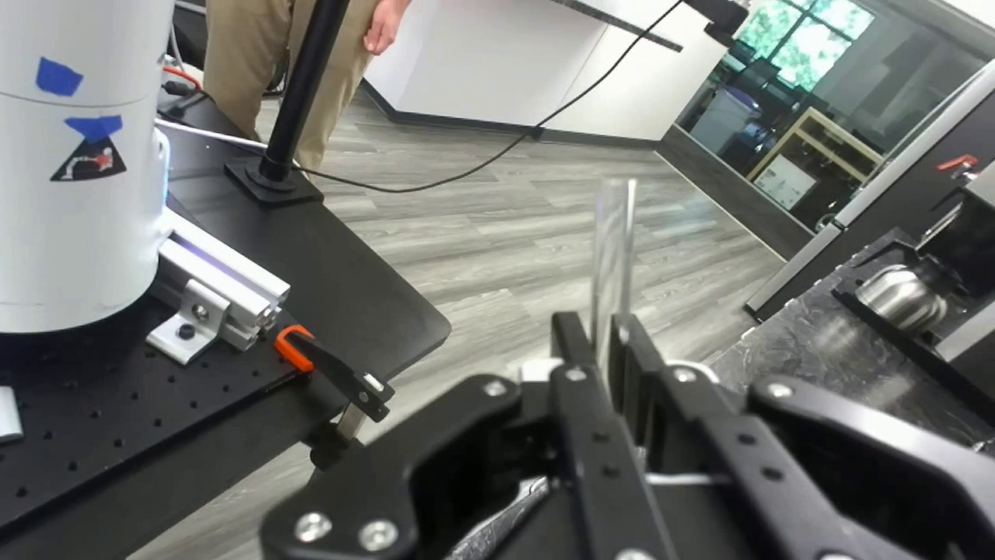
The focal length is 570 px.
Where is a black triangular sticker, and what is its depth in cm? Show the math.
Pixel: (95, 162)
Opposite edges: (83, 140), (89, 179)
Span in the image = √((89 − 83)² + (179 − 140)²) = 39 px
Actual span ≈ 2.2 cm
Depth = focal length × actual span ÷ span in the image = 570 × 2.2 ÷ 39 = 32.2 cm
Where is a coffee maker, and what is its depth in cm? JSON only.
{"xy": [923, 300], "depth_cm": 123.2}
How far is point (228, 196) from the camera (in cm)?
60.0
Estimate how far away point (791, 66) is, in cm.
441.9
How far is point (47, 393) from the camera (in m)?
0.36
